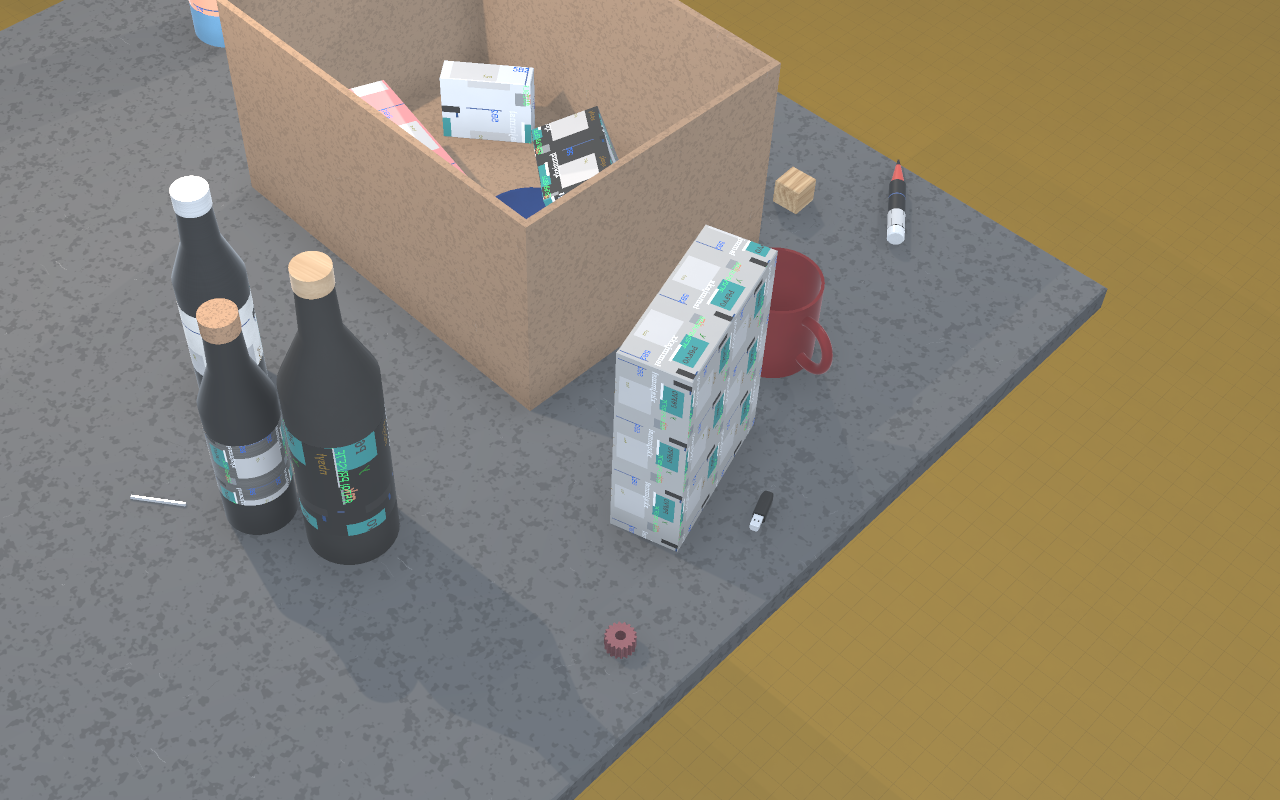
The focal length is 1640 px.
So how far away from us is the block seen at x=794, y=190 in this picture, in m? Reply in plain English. Looks like 1.59 meters.
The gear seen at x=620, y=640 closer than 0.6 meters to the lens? No
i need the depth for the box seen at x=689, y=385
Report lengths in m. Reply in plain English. 1.19 meters, roughly.
